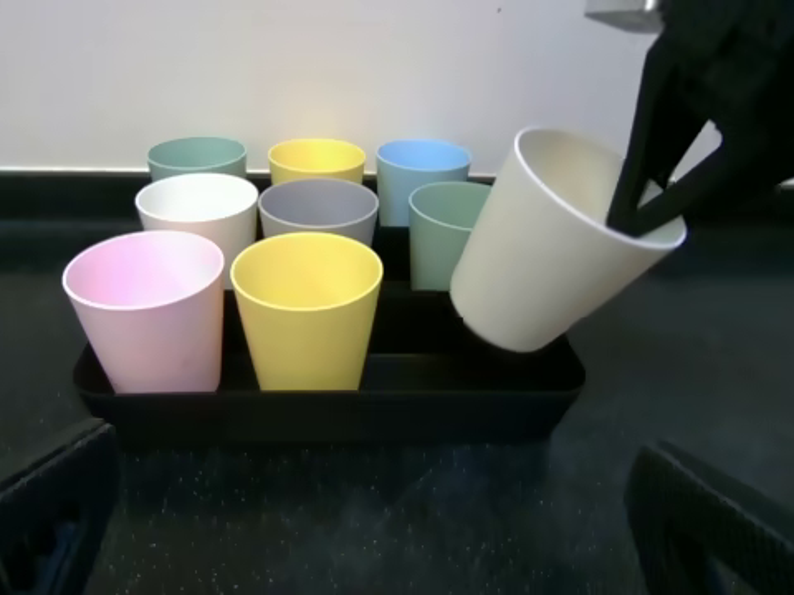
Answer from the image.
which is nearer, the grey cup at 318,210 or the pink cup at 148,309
pink cup

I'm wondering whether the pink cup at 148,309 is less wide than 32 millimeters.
No

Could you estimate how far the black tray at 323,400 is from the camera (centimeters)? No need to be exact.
26

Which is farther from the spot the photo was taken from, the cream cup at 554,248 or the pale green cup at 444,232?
pale green cup

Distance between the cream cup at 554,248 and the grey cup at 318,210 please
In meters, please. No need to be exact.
0.19

